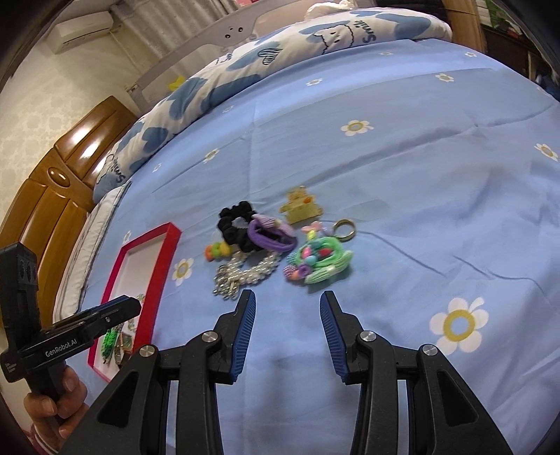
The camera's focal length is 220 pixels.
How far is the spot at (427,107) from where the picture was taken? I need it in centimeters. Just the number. 24.7
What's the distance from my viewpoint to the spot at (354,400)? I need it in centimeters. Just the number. 11.7
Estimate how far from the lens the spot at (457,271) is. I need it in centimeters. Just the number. 13.0
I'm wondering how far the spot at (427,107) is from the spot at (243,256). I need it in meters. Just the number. 0.368
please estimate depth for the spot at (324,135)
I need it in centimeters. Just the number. 30.9
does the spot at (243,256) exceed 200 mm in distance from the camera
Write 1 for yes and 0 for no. 1
